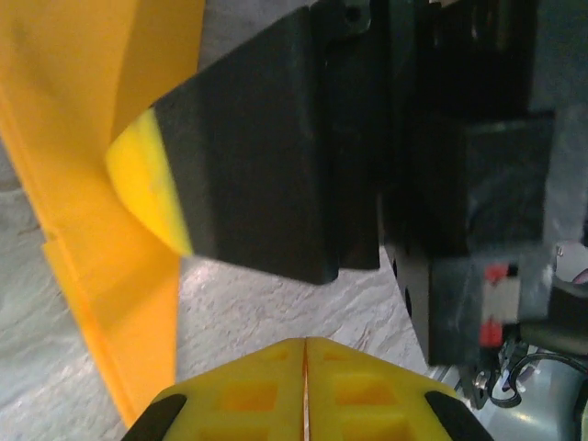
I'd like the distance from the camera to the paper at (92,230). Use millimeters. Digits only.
107
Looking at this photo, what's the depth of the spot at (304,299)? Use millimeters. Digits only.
166
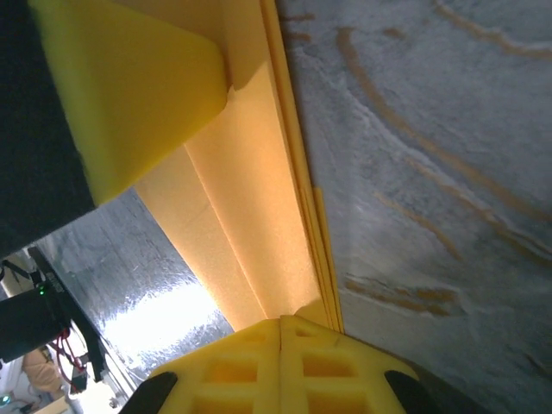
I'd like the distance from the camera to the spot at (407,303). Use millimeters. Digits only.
65
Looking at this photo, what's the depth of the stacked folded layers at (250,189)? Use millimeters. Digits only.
86
